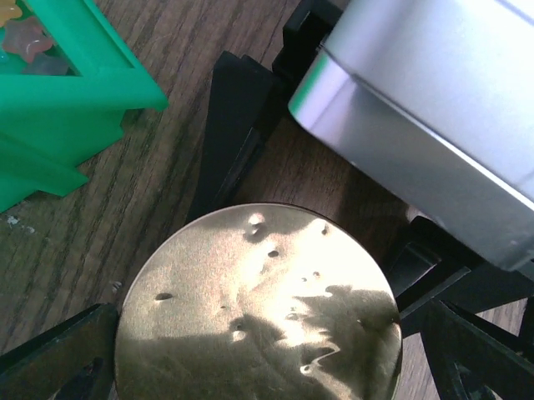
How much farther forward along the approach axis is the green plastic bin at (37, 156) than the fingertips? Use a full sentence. The approach-axis offset between the TCP and the green plastic bin is 3.9 cm.
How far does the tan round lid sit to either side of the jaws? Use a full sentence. I need to move sideways to line up with the tan round lid, and the move is 0.3 cm left.
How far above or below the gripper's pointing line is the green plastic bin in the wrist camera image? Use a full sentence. In the wrist view, the vertical jog that puts the tool tip in line with the green plastic bin is 3.8 cm up.
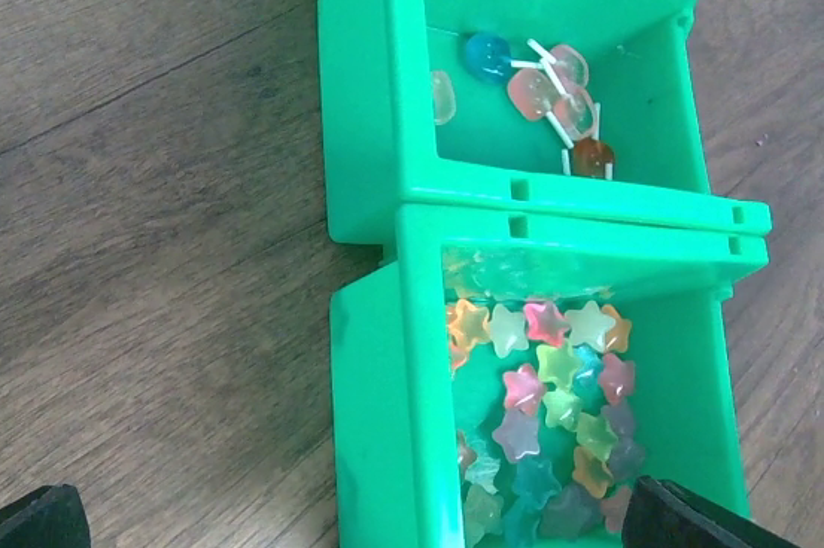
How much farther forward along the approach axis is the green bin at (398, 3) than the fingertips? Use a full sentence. The approach-axis offset between the TCP and the green bin at (398, 3) is 10.3 cm.
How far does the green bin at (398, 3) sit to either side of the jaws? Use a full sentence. I need to move sideways to line up with the green bin at (398, 3), and the move is 1.1 cm right.
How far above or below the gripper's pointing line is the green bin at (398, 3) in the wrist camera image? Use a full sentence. In the wrist view, the vertical jog that puts the tool tip in line with the green bin at (398, 3) is 8.0 cm up.
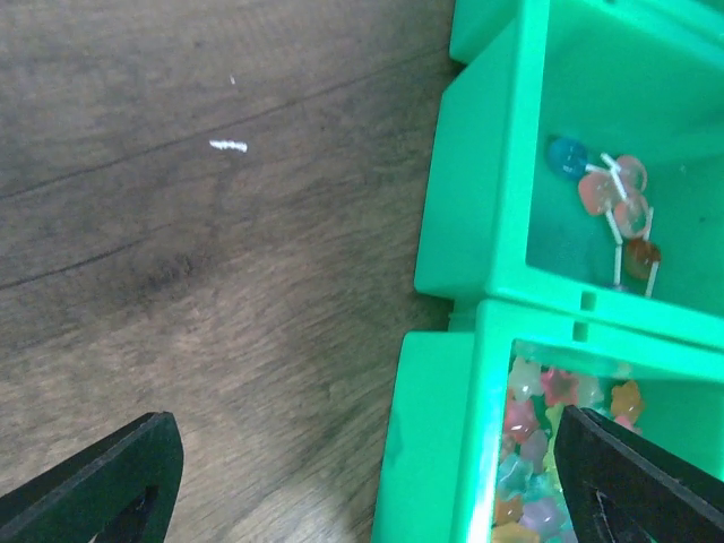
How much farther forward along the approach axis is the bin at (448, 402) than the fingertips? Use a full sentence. The approach-axis offset between the TCP and the bin at (448, 402) is 4.7 cm.
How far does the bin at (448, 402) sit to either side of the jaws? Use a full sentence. I need to move sideways to line up with the bin at (448, 402), and the move is 2.7 cm right.
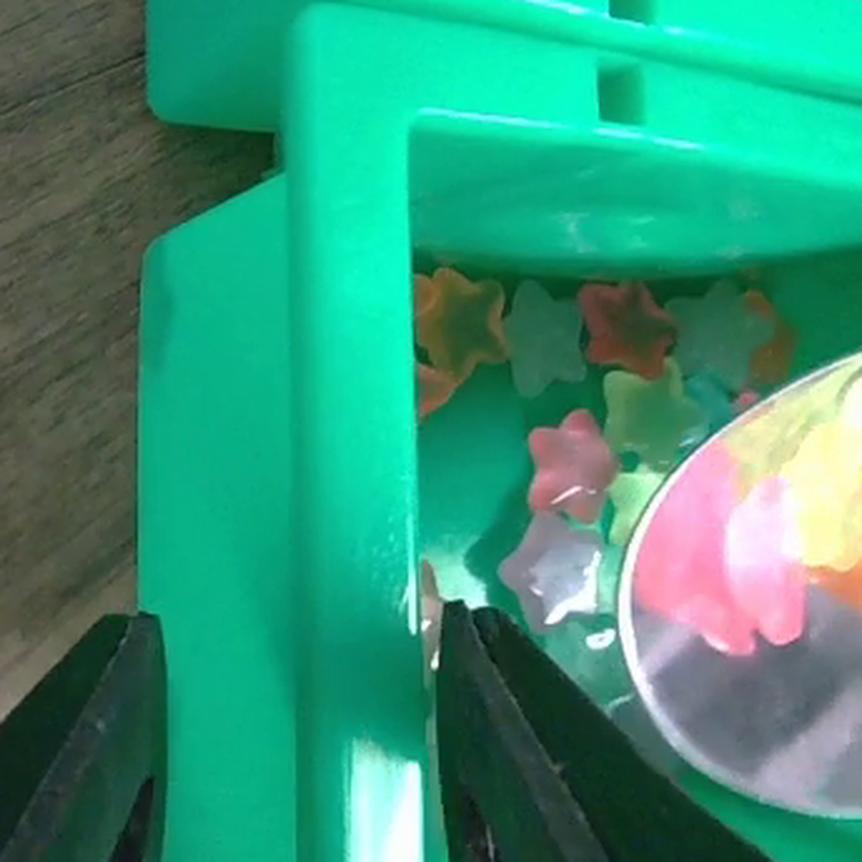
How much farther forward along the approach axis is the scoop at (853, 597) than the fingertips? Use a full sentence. The approach-axis offset between the TCP and the scoop at (853, 597) is 3.3 cm.
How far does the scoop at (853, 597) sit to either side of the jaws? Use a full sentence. I need to move sideways to line up with the scoop at (853, 597), and the move is 7.5 cm right.
